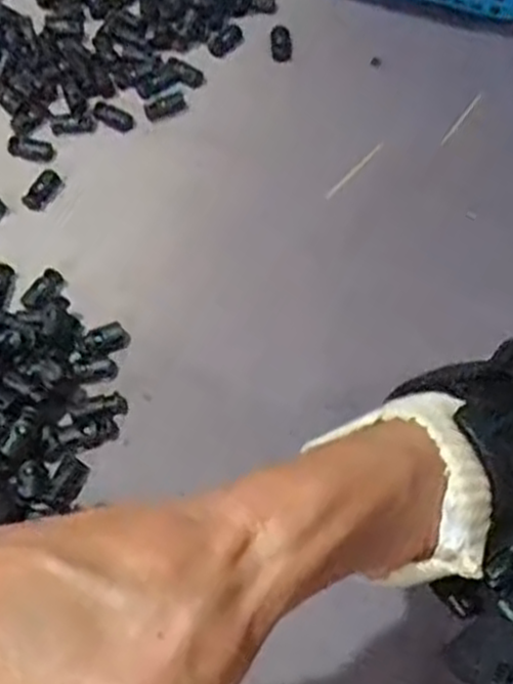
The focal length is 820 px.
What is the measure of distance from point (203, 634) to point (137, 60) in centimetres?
48.3

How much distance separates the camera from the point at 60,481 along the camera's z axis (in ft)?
1.36

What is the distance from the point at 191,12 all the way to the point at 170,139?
0.349 feet

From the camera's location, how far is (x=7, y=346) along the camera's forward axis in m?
0.44

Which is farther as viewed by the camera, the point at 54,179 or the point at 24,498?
the point at 54,179

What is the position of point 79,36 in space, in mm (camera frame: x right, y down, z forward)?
(-124, -215, 583)

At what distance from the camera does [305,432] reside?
431 mm

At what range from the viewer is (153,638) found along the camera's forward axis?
0.16 m

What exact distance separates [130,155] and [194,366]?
6.40 inches

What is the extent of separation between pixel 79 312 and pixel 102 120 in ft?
0.49

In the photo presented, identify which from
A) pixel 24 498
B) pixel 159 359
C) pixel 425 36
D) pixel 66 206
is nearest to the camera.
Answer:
pixel 24 498

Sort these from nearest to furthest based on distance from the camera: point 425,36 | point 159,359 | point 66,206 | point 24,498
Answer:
point 24,498 < point 159,359 < point 66,206 < point 425,36

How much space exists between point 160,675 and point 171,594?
0.050ft

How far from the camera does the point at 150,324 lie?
0.47 m

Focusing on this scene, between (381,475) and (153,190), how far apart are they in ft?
1.19

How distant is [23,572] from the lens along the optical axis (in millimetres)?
158

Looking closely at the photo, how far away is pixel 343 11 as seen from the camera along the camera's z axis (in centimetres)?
60.2

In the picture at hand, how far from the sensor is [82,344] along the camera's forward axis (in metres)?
0.46

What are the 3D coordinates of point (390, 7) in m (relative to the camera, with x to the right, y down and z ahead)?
(0.100, -0.247, 0.605)

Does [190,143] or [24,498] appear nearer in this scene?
[24,498]

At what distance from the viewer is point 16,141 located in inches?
21.02

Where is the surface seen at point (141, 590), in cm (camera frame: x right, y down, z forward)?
(-2.3, 4.9, 16.1)

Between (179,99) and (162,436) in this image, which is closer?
(162,436)
